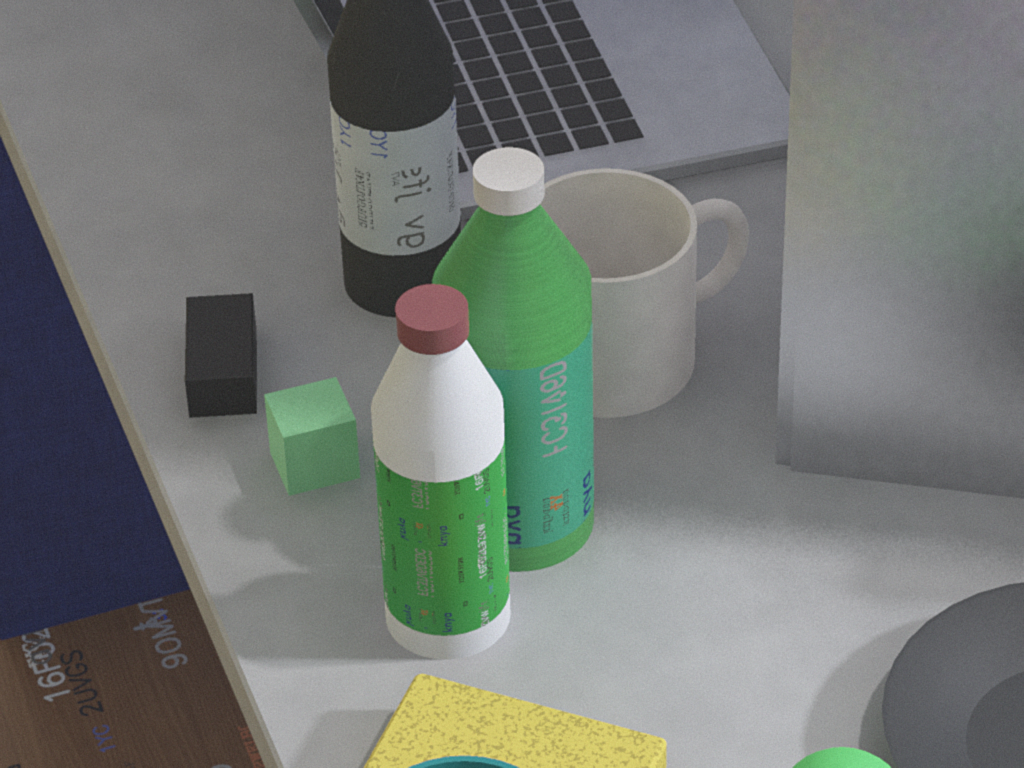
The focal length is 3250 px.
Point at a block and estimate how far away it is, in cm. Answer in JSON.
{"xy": [312, 436], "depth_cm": 150.1}
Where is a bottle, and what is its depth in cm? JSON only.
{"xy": [441, 483], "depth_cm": 136.8}
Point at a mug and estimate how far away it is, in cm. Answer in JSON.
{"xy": [649, 303], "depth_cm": 151.5}
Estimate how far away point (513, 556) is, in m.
1.472
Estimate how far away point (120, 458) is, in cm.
244.9
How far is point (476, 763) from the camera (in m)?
1.286
